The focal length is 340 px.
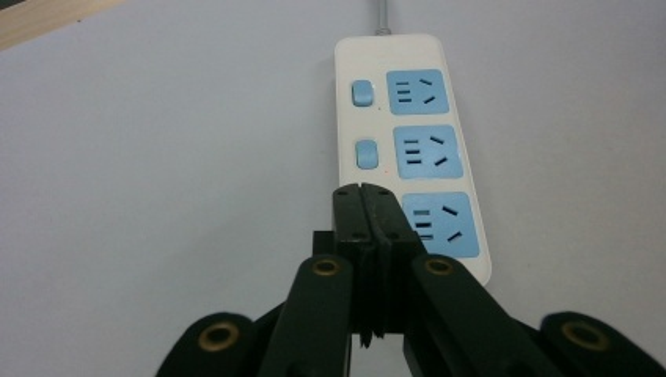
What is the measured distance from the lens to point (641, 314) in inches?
6.83

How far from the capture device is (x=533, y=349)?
0.164ft

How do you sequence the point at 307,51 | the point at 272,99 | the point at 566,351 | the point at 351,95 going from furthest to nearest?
1. the point at 307,51
2. the point at 272,99
3. the point at 351,95
4. the point at 566,351

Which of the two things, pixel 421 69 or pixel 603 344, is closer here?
pixel 603 344

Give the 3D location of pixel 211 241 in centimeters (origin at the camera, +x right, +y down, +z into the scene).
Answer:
(-7.1, 3.1, 19.9)

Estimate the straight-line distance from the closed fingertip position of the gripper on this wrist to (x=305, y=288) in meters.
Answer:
0.051

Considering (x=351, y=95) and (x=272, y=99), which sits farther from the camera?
(x=272, y=99)

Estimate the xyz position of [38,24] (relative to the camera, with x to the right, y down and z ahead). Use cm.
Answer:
(-25.5, -14.3, 29.5)

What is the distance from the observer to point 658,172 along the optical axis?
21.0 centimetres

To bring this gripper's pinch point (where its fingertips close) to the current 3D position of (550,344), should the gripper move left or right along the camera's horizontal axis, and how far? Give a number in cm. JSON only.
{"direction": "right", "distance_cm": 2.5}

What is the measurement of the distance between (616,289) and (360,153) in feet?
0.507

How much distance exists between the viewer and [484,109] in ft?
0.769

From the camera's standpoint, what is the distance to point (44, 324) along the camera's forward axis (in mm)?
182

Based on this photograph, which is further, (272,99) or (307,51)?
(307,51)

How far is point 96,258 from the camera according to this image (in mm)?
197

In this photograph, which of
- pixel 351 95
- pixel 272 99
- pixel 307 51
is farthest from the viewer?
pixel 307 51

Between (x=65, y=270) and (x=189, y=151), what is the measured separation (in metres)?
0.099

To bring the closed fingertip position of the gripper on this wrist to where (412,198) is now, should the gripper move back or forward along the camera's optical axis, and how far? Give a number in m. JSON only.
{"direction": "forward", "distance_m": 0.062}

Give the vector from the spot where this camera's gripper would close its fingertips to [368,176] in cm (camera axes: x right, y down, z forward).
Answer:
(0.9, -1.3, 7.0)

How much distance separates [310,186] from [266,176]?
0.029 m

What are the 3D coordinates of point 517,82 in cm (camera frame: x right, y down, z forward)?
(13.5, -7.6, 24.5)

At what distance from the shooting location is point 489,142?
0.223 metres

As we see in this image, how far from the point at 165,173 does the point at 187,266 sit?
66 mm

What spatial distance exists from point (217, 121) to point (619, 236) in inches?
10.20

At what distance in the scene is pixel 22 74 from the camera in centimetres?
26.6

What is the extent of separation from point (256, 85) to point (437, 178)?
15.0 centimetres

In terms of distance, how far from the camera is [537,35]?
0.266 metres
